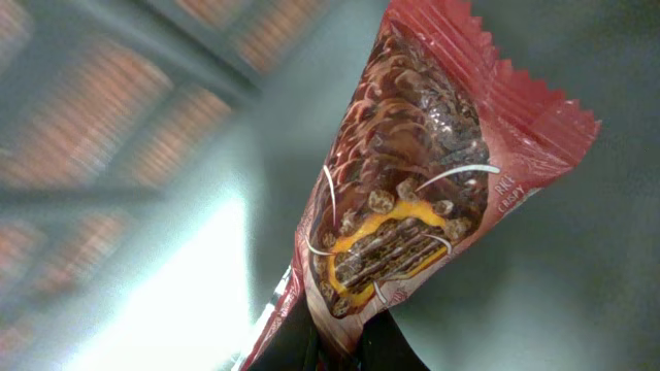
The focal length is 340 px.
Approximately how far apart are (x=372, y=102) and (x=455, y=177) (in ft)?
0.080

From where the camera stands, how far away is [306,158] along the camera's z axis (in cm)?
12.4

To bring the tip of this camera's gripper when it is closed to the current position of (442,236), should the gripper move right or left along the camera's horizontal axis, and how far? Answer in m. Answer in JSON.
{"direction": "right", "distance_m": 0.023}

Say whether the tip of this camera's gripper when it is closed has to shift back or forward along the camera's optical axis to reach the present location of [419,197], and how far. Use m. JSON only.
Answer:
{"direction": "back", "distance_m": 0.030}

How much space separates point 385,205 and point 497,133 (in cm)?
2.6

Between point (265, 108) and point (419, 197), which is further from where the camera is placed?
point (265, 108)

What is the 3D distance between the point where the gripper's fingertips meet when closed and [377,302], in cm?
3.0

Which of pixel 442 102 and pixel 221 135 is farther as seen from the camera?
pixel 221 135

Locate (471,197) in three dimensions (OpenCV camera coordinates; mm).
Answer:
(27, 2, 65)

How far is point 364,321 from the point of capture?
0.070 meters

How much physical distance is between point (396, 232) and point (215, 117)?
0.298ft

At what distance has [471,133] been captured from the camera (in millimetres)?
66

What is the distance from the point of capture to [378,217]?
0.066 m

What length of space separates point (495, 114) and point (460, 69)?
12 mm

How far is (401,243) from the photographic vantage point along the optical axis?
6.6 cm

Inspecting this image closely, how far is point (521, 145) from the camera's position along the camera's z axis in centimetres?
6.5

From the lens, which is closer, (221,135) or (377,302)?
(377,302)

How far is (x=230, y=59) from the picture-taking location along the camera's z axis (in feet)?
0.409

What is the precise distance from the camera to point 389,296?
0.069 meters

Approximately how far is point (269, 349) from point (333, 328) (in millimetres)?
14

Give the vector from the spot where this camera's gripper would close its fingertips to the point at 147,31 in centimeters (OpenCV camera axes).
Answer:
(-6.8, -9.2, 2.9)

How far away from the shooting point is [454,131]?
0.067 m

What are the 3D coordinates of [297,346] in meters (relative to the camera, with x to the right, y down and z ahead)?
(-0.007, 0.030, 0.062)

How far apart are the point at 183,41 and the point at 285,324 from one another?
0.358 feet

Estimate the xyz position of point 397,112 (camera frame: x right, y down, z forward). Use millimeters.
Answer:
(14, -16, 71)
